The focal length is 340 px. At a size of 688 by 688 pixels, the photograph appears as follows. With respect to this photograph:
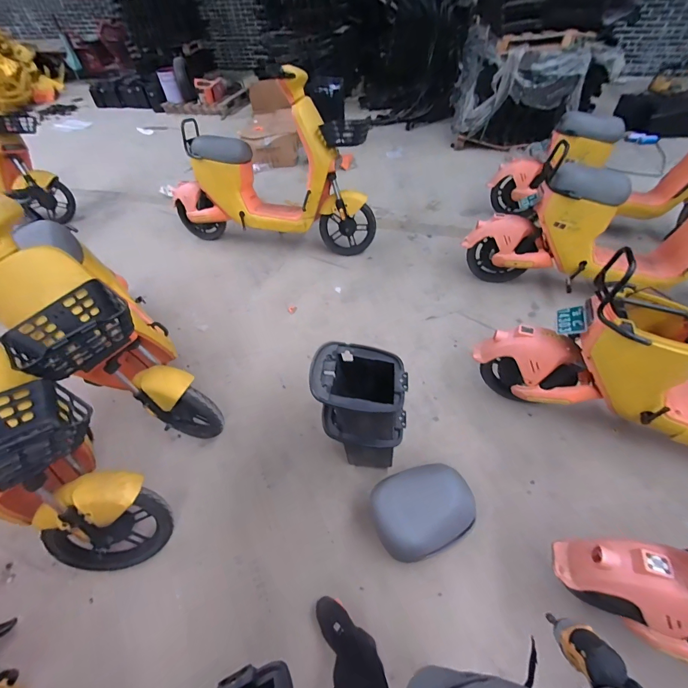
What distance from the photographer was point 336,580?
122.8 centimetres

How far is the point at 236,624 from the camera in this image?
118.9 centimetres

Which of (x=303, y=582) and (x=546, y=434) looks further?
(x=546, y=434)

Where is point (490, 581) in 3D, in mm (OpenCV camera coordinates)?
(495, 804, 1153)

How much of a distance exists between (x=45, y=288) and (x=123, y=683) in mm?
1286

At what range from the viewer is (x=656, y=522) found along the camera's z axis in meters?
1.279

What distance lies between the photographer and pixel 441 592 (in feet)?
3.868

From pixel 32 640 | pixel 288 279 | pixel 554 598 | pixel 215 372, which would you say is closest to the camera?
pixel 554 598

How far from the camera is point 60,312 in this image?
110.5 centimetres

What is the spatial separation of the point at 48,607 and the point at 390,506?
1304 mm

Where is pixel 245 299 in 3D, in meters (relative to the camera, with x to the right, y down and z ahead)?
(-0.656, -0.299, 2.274)

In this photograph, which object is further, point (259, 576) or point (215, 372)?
point (215, 372)

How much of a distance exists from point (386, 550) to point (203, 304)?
181.5 centimetres

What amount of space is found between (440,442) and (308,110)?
78.13 inches

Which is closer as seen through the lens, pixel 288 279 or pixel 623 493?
pixel 623 493

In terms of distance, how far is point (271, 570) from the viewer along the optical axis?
1.295 meters

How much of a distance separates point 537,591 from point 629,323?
90.7cm

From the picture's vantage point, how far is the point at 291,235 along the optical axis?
8.629ft

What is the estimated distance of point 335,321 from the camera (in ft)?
6.894

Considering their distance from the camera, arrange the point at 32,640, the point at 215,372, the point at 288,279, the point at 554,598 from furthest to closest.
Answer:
the point at 288,279, the point at 215,372, the point at 32,640, the point at 554,598

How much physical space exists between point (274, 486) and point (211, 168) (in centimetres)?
206.0

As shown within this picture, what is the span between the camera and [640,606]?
0.859 metres

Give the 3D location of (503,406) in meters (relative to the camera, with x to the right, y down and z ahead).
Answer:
(0.753, 0.295, 1.612)
